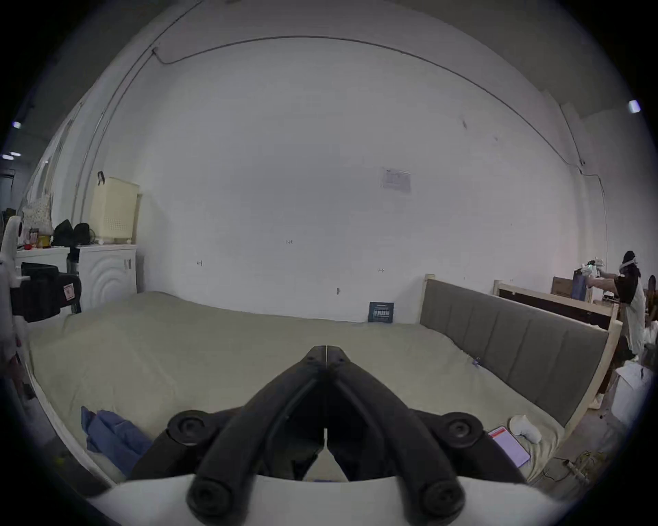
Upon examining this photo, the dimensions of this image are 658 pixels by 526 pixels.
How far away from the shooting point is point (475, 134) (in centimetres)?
121.1

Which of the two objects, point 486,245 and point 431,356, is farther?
point 486,245

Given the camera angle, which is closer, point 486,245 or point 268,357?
point 268,357

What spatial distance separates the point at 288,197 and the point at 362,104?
3.126 ft

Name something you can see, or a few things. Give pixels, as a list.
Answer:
- shirt (110, 435)
- grey padded headboard (509, 349)
- phone (509, 450)

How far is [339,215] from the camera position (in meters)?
1.204

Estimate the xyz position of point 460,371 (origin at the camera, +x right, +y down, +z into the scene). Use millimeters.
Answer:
(492, 404, 551)

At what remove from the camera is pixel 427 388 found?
0.495m

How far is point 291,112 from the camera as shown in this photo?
113.2cm

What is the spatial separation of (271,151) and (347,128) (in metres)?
0.552

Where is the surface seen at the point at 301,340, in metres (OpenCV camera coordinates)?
(-0.129, 0.354, 0.846)

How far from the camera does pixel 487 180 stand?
124.9cm

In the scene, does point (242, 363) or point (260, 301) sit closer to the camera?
point (242, 363)

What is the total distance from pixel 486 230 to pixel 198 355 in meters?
2.030

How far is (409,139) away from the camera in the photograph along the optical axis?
119.0 centimetres

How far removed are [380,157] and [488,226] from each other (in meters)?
1.086

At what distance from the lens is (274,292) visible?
120.4cm

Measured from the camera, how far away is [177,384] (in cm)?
37.1
